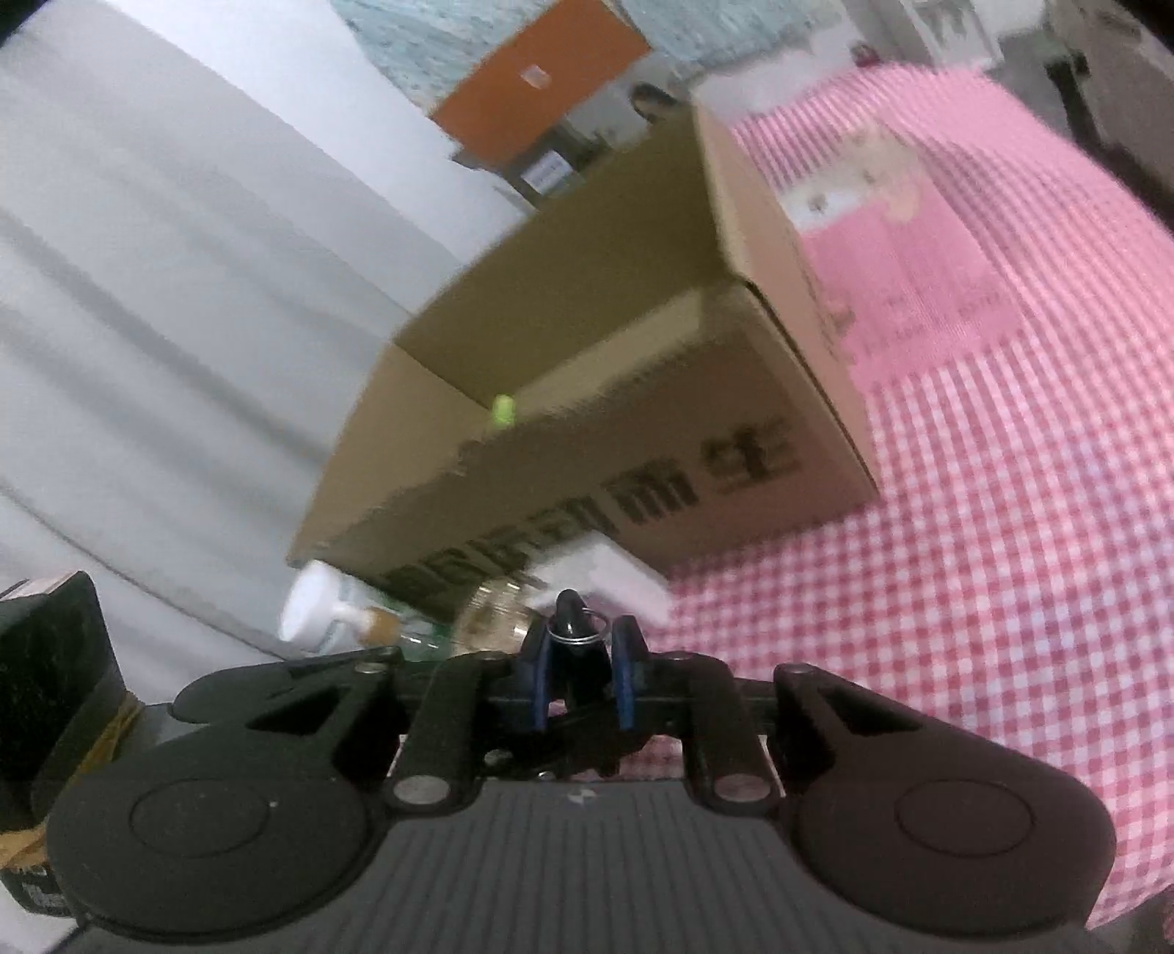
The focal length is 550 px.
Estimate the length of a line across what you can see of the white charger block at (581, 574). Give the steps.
Actual size ≈ 6.2 cm
Opposite edges: (529, 568), (668, 585)
Size in pixels = sqrt((668 - 529)^2 + (585 - 568)^2) = 140 px
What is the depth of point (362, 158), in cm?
114.3
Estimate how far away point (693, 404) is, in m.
0.162
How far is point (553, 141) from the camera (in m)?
0.925
